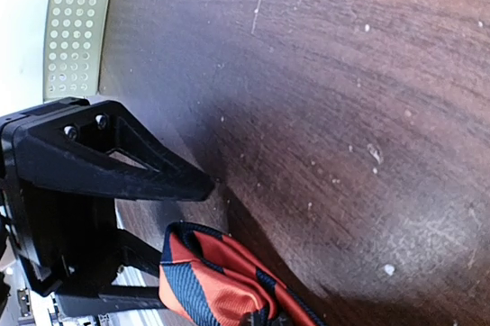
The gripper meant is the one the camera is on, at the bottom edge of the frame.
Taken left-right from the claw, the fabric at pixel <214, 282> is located 17 millimeters to the left.
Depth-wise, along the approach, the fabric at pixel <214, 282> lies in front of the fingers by 7 millimeters.
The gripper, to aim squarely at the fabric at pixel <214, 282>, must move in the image up.
